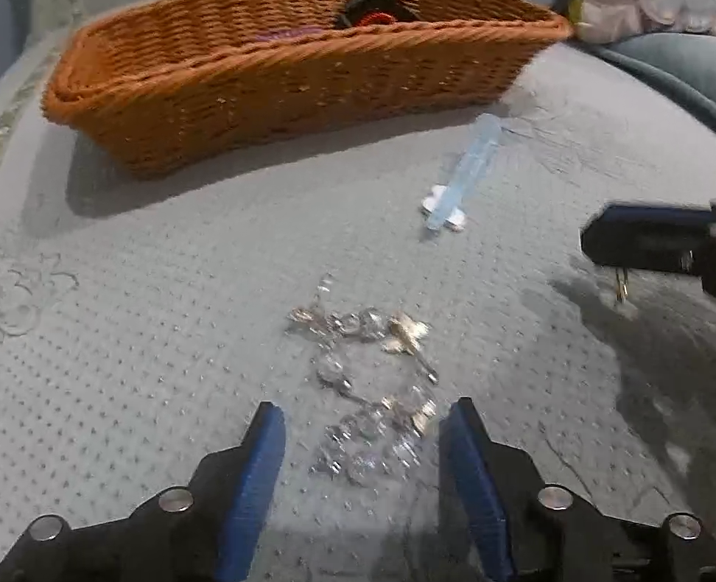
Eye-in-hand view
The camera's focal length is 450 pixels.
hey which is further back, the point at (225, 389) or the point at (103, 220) the point at (103, 220)
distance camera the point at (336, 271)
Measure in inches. about 6.5 in
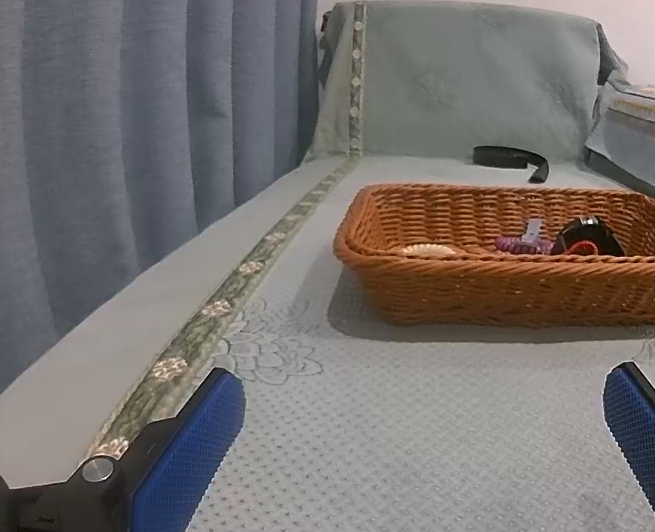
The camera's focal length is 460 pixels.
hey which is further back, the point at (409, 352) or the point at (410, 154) the point at (410, 154)
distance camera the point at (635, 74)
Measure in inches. about 45.3 in
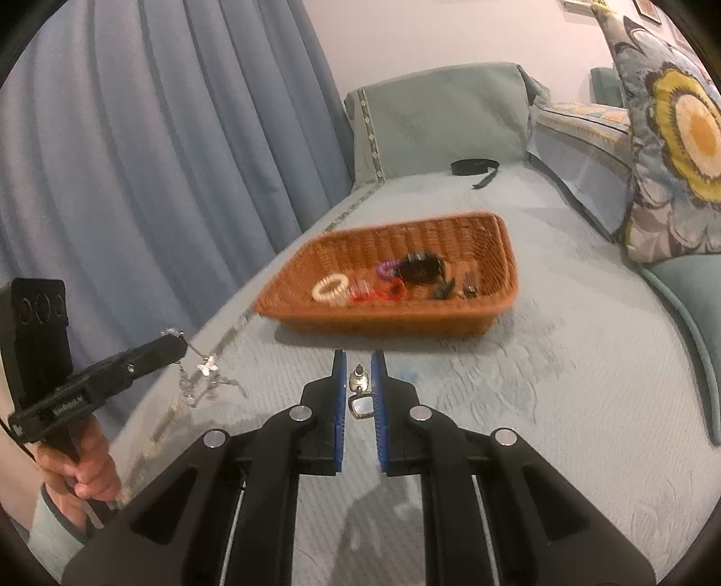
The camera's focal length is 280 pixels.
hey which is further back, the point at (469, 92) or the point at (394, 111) the point at (394, 111)
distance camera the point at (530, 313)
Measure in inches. about 10.1 in
